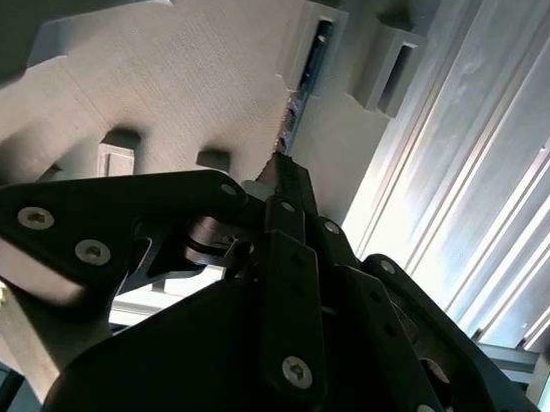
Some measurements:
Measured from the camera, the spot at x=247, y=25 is 6.9 inches away.
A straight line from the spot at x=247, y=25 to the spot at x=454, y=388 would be 6.2 inches long.
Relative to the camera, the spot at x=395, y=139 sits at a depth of 8.5 inches.
